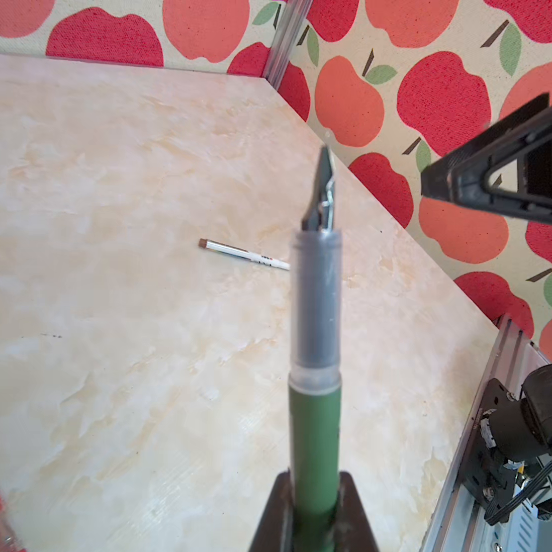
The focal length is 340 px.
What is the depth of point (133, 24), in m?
0.535
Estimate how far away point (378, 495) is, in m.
0.336
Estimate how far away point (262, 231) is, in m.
0.469
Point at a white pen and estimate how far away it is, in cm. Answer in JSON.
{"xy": [206, 244], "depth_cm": 39.7}
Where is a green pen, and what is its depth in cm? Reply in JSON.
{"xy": [316, 242], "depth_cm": 6.3}
